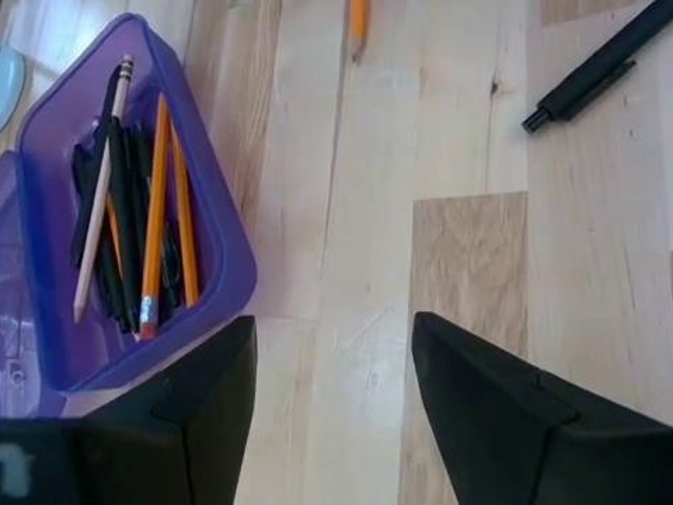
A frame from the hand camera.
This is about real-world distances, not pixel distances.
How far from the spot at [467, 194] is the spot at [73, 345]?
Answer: 23.8 centimetres
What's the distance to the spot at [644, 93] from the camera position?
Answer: 18.1 centimetres
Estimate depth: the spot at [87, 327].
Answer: 27.2 centimetres
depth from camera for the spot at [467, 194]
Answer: 20.2 centimetres
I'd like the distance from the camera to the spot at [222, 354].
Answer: 8.0 centimetres
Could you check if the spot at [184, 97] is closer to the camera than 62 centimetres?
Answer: yes
